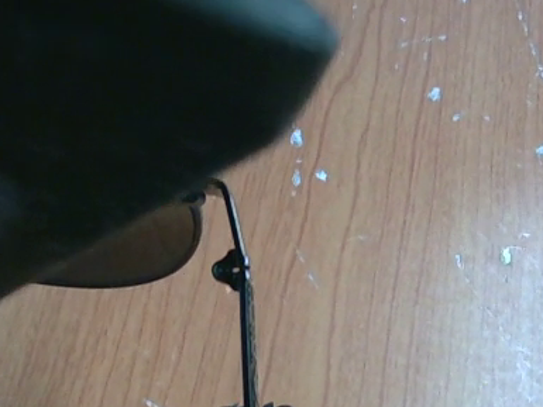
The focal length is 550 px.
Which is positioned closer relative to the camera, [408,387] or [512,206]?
[408,387]

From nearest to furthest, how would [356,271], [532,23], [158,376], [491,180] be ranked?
[158,376] < [356,271] < [491,180] < [532,23]

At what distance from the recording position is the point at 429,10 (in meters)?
0.24

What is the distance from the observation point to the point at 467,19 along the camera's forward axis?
0.778 feet

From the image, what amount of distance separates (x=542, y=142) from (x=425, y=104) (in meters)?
0.05

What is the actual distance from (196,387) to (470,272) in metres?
0.10

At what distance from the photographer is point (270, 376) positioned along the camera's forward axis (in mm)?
169

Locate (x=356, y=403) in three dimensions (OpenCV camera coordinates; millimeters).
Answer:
(26, 62, 169)

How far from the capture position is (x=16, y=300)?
6.51 inches

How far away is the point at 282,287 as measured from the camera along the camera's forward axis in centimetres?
18.0

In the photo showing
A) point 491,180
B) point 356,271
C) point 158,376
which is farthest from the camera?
point 491,180

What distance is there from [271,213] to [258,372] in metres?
0.05

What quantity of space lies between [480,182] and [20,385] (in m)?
0.17

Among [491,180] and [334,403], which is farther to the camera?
[491,180]

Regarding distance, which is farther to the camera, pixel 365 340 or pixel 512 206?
pixel 512 206

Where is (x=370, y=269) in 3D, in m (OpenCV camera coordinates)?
(0.033, 0.023, 0.187)

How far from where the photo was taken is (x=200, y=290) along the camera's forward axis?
0.575 feet

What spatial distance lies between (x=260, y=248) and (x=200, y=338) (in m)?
0.04

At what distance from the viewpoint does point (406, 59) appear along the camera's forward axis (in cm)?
22.4

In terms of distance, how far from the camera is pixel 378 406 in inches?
6.70

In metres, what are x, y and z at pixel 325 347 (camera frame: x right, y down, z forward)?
(0.017, 0.046, 0.175)

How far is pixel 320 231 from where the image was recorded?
0.19 metres

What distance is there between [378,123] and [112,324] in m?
0.12
